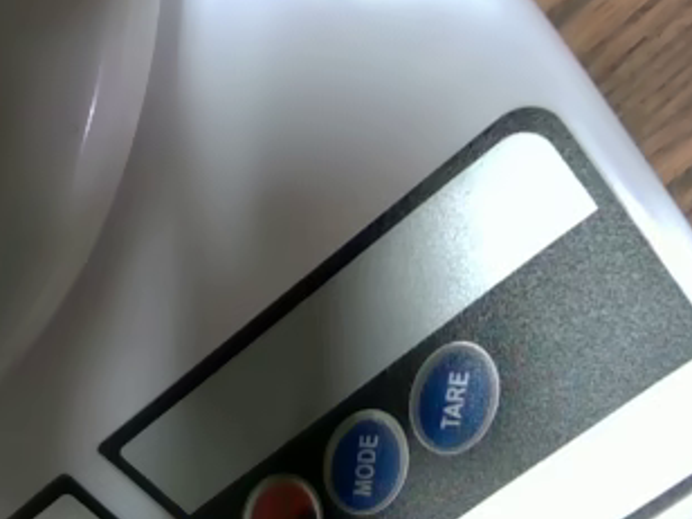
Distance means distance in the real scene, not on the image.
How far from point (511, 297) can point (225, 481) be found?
1.67 inches

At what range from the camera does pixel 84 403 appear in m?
0.09

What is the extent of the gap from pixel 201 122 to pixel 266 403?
34 mm

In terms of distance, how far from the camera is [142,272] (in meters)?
0.08

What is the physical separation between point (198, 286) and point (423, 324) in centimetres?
2.7

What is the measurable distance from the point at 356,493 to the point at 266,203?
0.130 feet

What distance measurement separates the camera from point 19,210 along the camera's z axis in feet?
0.27

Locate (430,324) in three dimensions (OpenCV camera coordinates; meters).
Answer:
(0.010, 0.008, 0.087)

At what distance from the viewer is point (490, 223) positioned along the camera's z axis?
0.08m

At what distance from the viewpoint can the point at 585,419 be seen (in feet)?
0.30

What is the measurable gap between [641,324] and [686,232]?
0.01 metres

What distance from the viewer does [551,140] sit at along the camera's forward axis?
82mm

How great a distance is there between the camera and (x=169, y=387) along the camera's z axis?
8.8 cm

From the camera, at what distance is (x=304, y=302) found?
0.09 metres

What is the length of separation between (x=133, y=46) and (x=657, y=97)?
0.224 ft

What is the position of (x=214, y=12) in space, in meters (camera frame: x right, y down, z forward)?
(-0.014, -0.026, 0.079)

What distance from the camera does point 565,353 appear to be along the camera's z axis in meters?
0.09

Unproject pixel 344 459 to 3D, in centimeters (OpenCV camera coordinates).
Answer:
(0.0, 2.6, 9.2)
